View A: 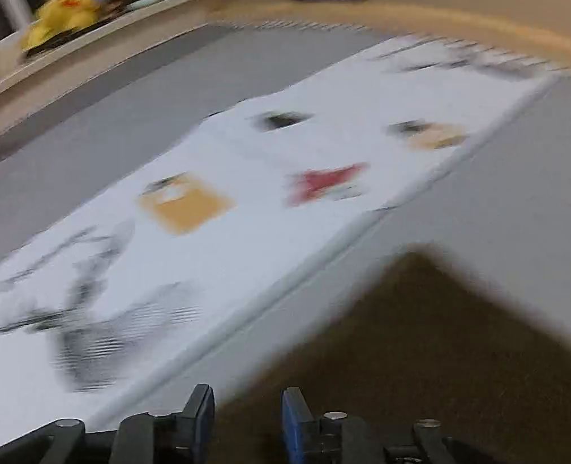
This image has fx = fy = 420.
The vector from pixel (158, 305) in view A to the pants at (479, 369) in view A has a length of 23.2 cm.
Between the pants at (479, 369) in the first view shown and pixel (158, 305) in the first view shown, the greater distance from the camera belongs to pixel (158, 305) in the first view shown.
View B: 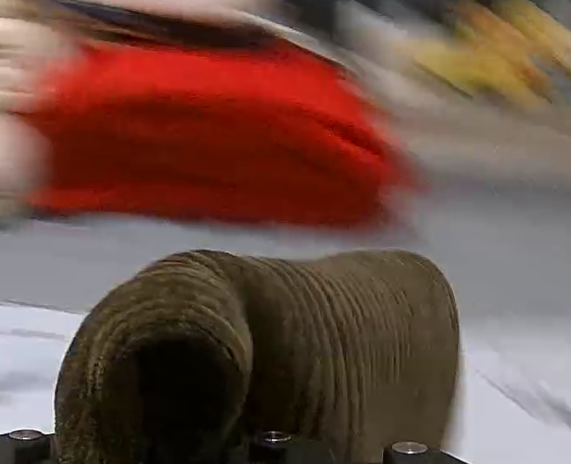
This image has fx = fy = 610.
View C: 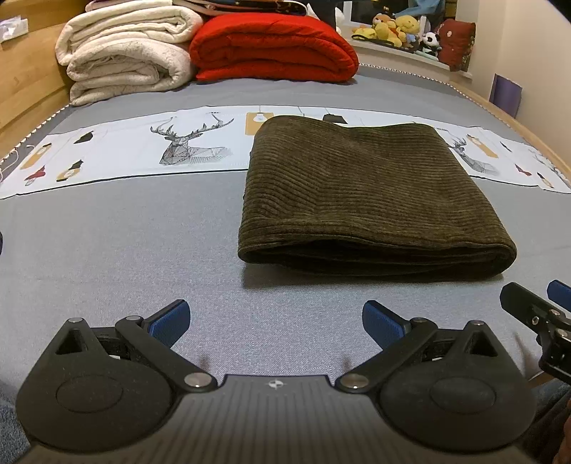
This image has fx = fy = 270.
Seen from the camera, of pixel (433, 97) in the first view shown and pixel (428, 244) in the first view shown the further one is pixel (433, 97) in the first view shown.
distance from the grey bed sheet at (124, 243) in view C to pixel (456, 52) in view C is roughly 166.9 cm
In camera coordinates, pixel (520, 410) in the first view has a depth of 18.1 cm.
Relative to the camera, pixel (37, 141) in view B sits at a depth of 88.1 cm.
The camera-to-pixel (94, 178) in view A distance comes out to 52.9 cm.
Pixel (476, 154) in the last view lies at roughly 50.6 cm from the camera.
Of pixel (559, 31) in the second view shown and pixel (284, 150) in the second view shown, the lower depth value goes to pixel (284, 150) in the second view shown.
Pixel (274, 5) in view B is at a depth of 99.6 cm.
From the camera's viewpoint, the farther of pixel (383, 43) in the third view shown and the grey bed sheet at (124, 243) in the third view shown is pixel (383, 43) in the third view shown.
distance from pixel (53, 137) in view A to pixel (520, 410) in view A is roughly 86.9 cm
